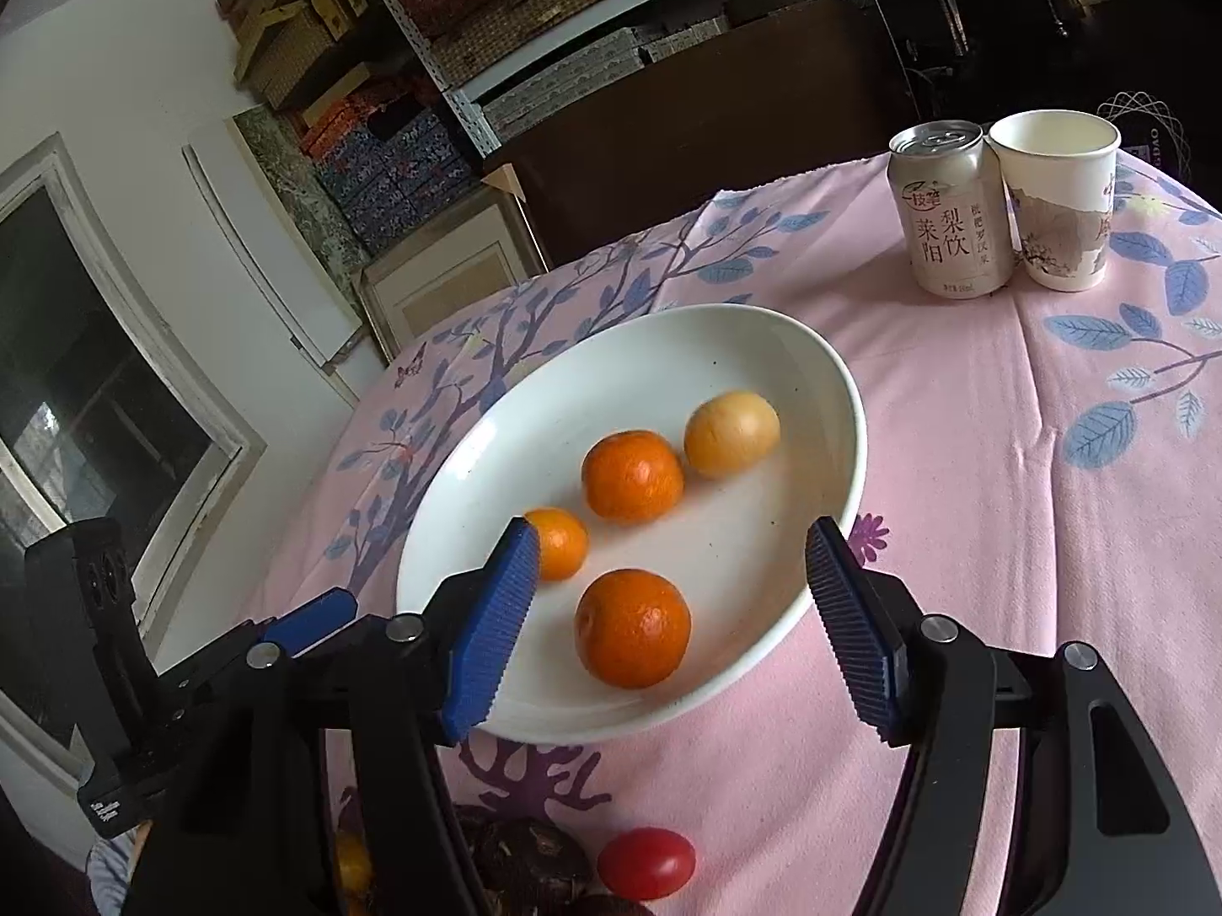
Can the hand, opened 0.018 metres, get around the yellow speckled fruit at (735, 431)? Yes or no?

no

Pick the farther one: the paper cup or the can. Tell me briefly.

The can sits farther back.

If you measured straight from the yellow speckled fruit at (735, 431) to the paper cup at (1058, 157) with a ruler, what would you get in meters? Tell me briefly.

0.200 metres

